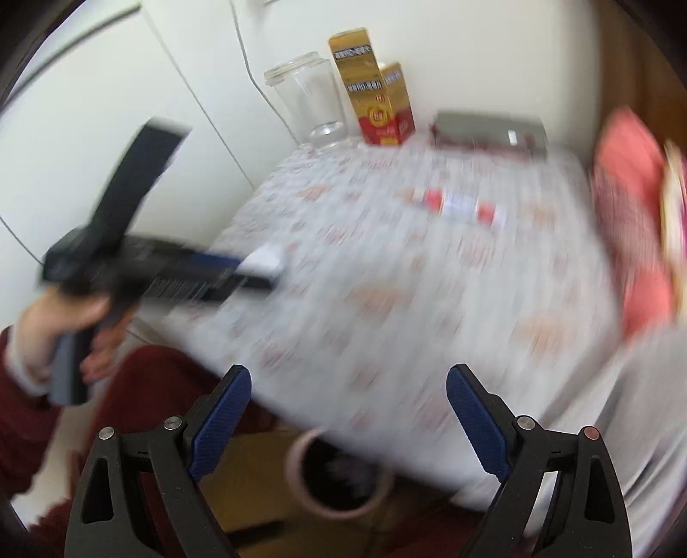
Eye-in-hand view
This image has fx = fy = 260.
Operator: Locate a pink-rimmed bin with one point. Not visible? Then just say absent.
Robot: (300, 455)
Operator: I need to know which of the spot at pixel (542, 351) and the spot at pixel (166, 400) is farther from the camera.
Robot: the spot at pixel (166, 400)
